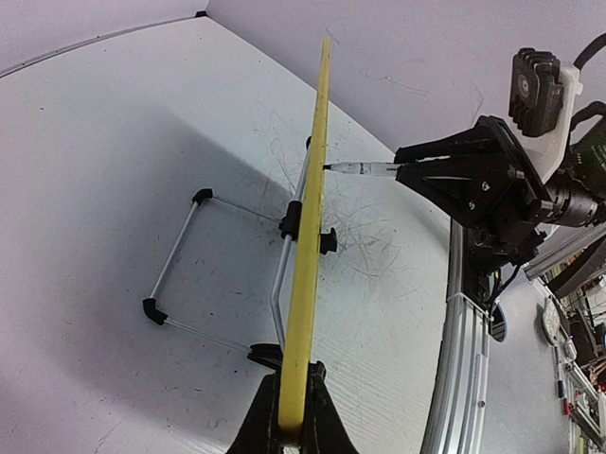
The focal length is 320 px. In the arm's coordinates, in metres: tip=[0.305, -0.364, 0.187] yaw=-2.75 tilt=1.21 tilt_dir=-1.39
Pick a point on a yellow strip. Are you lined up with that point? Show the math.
Yellow strip: at (297, 350)
Going straight down, the gripper lands at: (186, 417)
Gap right in the picture ≈ -0.013 m (as if seen from straight overhead; perspective puts the point's pixel right of the landing spot)
Gap up in the picture ≈ 0.002 m
Picture right, in the arm's axes = (cos(yaw), sin(yaw)) = (cos(-2.75), sin(-2.75)) = (-0.924, -0.382)
Picture up, in the arm's axes = (-sin(yaw), cos(yaw)) = (0.382, -0.924)
Move = gap right × picture right + gap up × picture up = -0.013 × (-0.924, -0.382) + 0.002 × (0.382, -0.924) = (0.013, 0.003) m
Goal = tip + move = (0.305, -0.364) + (0.013, 0.003) = (0.318, -0.361) m
Length of the move = √(0.013² + 0.003²) = 0.013 m
Lined up (within 0.02 m)? 0.013 < 0.02, so yes
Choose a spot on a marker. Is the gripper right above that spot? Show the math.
Marker: at (377, 169)
Going straight down, the gripper lands at: (186, 417)
Gap right in the picture ≈ 0.070 m
Gap up in the picture ≈ 0.152 m
Picture right, in the arm's axes = (cos(yaw), sin(yaw)) = (cos(-2.75), sin(-2.75)) = (-0.924, -0.382)
Picture up, in the arm's axes = (-sin(yaw), cos(yaw)) = (0.382, -0.924)
Move = gap right × picture right + gap up × picture up = 0.070 × (-0.924, -0.382) + 0.152 × (0.382, -0.924) = (-0.007, -0.167) m
Goal = tip + move = (0.305, -0.364) + (-0.007, -0.167) = (0.298, -0.531) m
Length of the move = √((-0.007)² + (-0.167)²) = 0.167 m
Lined up (within 0.02 m)? 0.167 ≥ 0.02, so no
